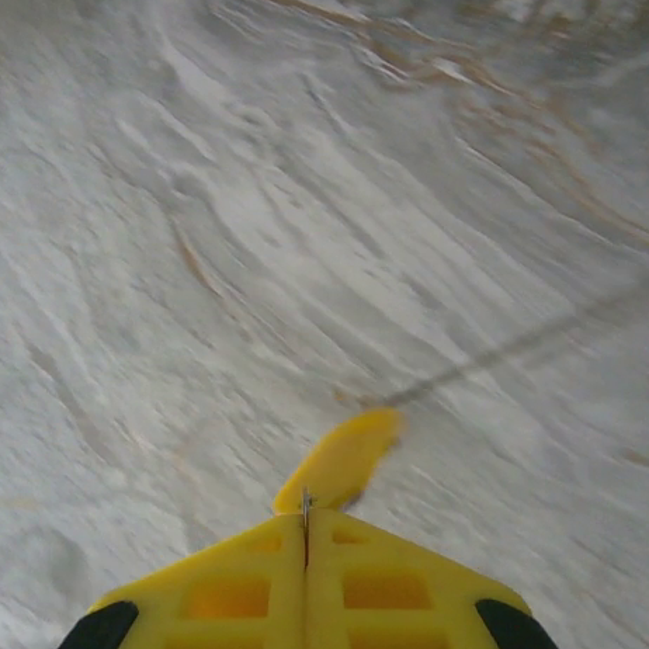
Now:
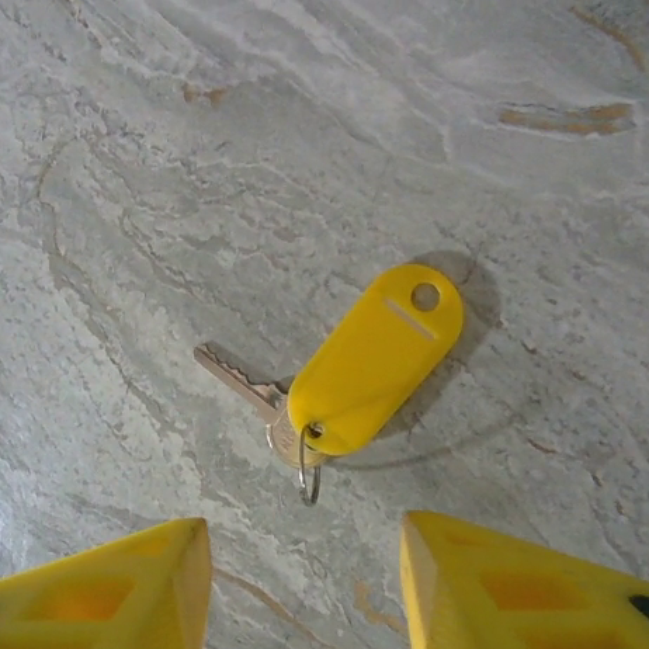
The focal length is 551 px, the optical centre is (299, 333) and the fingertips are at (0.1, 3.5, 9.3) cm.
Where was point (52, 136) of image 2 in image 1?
[195, 414]
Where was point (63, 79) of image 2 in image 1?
[210, 364]
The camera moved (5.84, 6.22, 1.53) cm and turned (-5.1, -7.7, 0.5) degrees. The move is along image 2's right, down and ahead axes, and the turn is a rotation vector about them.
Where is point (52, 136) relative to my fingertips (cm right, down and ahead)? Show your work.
Same point in image 1: (195, 414)
Lens distortion: small
With the camera's turn undone = (195, 414) rotated by (5.1, 7.7, -0.5) degrees = (271, 364)
Shift in y = 364 − 136 = 228 px
Pixels from centre = 364 − 333 = 31 px
Depth = (focal length × move down − pixels from centre × move ahead) / shift = (551 × 6.22 − 31 × 1.53) / 228 = (3427.22 − 47.43) / 228 = 3379.79 / 228 = 14.8 cm
Right of the camera = (x − centre x) × depth / focal length = (52 − 299) × 14.8 / 551 = -6.6 cm
Down from the camera = (y − centre y) × depth / focal length = (136 − 333) × 14.8 / 551 = -5.3 cm
Offset = (right, down, depth) − fingertips = (-6.6, -5.3, 14.8) − (0.1, 3.5, 9.3) = (-6.7, -8.8, 5.5) cm
Between the fingers? no
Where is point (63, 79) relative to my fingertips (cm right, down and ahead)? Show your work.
Same point in image 1: (210, 364)
Lens distortion: small
With the camera's turn undone = (210, 364) rotated by (5.1, 7.7, -0.5) degrees = (285, 315)
Shift in y = 315 − 79 = 236 px
Pixels from centre = 315 − 333 = -18 px
Depth = (focal length × move down − pixels from centre × move ahead) / shift = (551 × 6.22 − (-18) × 1.53) / 236 = (3427.22 − (-27.54)) / 236 = 3454.76 / 236 = 14.6 cm
Right of the camera ≈ -6.4 cm
Down from the camera ≈ -6.9 cm
Offset = (right, down, depth) − fingertips = (-6.4, -6.9, 14.6) − (0.1, 3.5, 9.3) = (-6.5, -10.4, 5.3) cm
Between the fingers? no
